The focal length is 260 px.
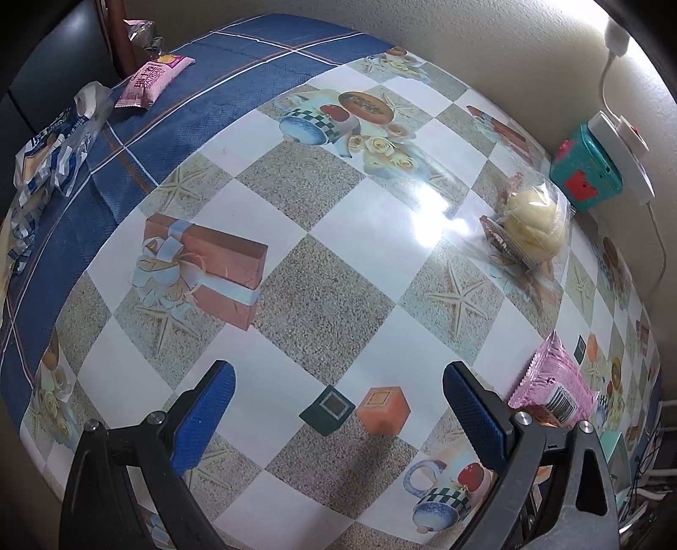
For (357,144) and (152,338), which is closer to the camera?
(152,338)

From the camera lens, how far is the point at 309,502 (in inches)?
4.47

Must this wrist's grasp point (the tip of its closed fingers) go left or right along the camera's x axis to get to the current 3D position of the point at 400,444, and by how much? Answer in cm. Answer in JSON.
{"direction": "right", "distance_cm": 3.7}

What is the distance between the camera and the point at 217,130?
16.4cm

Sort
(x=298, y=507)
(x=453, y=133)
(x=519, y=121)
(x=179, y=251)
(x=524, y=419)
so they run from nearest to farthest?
1. (x=524, y=419)
2. (x=298, y=507)
3. (x=179, y=251)
4. (x=453, y=133)
5. (x=519, y=121)

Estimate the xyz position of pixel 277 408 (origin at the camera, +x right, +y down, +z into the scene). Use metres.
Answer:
(-0.032, 0.063, 0.126)

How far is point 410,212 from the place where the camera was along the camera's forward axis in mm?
167

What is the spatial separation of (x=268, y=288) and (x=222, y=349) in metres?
0.043

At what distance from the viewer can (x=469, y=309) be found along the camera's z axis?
156 mm

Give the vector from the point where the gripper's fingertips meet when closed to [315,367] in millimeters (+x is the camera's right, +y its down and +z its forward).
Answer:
(-12, 7, 4)

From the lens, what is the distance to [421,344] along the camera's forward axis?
0.479 feet

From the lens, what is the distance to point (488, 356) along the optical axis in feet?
0.494

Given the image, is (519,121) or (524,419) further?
(519,121)

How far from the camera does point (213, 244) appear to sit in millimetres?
143

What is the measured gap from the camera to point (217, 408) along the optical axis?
92 millimetres

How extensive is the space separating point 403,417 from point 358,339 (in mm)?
54

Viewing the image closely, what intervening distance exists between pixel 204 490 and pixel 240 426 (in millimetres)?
54

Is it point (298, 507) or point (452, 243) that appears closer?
point (298, 507)

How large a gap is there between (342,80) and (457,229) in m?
0.188

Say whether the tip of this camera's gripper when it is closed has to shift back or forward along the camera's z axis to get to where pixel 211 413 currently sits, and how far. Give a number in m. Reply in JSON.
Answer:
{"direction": "back", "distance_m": 0.045}

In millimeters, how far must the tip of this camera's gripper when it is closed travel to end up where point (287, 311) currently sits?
37

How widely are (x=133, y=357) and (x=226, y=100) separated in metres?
0.223

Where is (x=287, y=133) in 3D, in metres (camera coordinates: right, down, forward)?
(-0.038, -0.120, 0.171)

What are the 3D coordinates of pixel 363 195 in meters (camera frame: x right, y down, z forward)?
(0.017, -0.064, 0.165)

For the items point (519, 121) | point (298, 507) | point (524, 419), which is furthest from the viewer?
point (519, 121)

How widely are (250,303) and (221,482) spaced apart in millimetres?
109

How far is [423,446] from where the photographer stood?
0.131m
